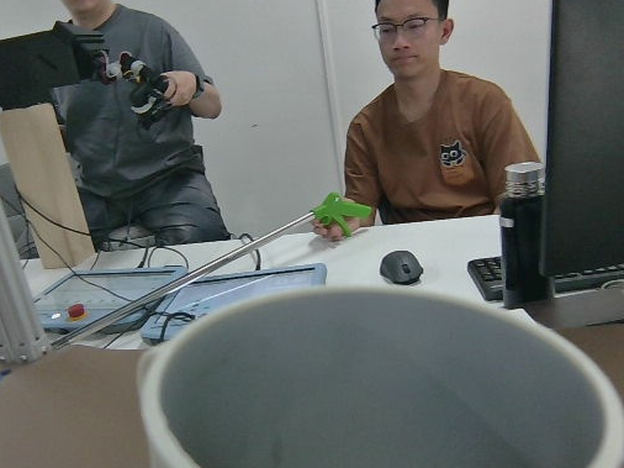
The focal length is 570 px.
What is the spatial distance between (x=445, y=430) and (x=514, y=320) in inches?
1.27

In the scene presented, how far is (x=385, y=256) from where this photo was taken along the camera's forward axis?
1068 mm

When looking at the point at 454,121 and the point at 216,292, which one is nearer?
the point at 216,292

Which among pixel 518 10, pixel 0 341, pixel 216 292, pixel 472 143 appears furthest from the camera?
pixel 518 10

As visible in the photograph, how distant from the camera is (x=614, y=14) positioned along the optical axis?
1.825 feet

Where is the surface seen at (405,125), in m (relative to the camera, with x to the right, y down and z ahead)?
(0.248, -0.289, 1.522)

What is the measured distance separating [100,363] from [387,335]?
2.118 ft

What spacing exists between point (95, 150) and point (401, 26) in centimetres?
95.9

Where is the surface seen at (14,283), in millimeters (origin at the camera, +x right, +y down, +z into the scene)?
(-366, 61, 698)

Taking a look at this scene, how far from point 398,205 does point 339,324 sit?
145.2 cm

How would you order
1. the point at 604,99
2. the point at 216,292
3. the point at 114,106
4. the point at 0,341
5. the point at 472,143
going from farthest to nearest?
the point at 114,106
the point at 472,143
the point at 216,292
the point at 0,341
the point at 604,99

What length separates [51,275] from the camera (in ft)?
4.486

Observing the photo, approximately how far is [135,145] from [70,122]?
0.660 ft

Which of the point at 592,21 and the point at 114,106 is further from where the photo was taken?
the point at 114,106

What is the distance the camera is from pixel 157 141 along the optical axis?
174.2 cm

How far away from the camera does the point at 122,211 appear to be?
69.27 inches

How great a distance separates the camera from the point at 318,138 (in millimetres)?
2543

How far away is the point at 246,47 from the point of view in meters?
2.452

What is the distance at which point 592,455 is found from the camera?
12.0 cm

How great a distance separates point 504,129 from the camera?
1415 mm

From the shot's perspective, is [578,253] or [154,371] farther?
[578,253]

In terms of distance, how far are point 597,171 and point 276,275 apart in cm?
60.8

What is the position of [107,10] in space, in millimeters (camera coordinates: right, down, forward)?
(-628, -687, 1757)
